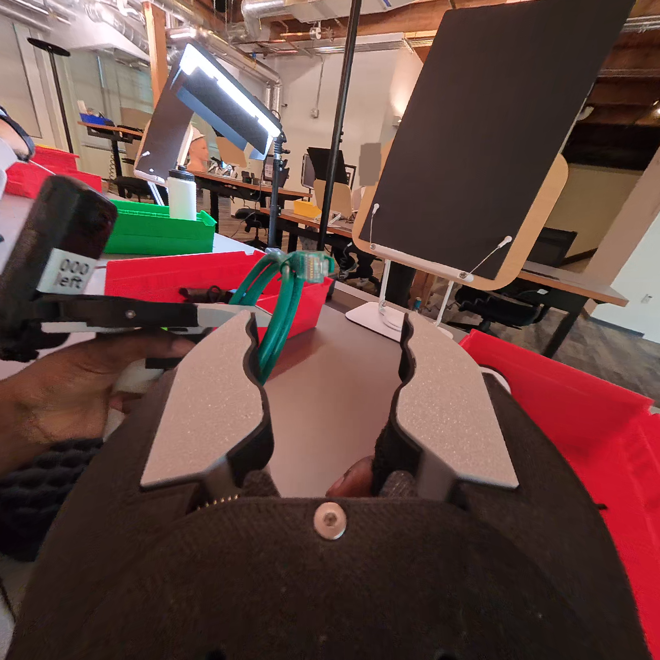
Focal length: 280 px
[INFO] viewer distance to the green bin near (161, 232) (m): 0.719
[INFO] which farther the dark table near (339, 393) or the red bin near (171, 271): red bin
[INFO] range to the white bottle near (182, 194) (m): 0.782
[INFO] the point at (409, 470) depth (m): 0.071
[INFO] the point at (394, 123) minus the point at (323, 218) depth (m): 2.893
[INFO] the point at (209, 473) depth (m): 0.061
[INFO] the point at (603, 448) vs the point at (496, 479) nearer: point at (496, 479)
